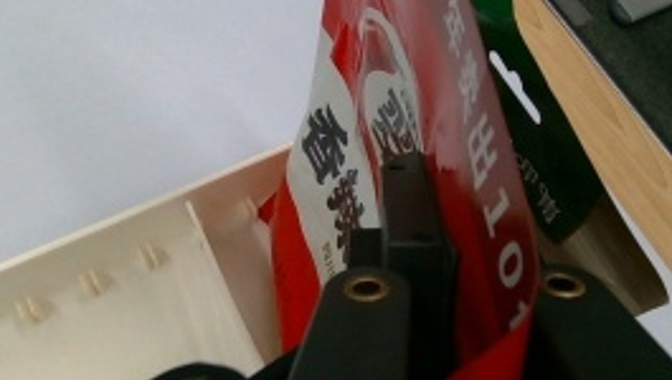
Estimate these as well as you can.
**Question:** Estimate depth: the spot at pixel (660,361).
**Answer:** 5.7 centimeters

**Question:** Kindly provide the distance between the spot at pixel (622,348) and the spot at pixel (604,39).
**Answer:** 143.5 centimeters

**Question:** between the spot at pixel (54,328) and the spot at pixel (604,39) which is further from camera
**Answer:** the spot at pixel (604,39)

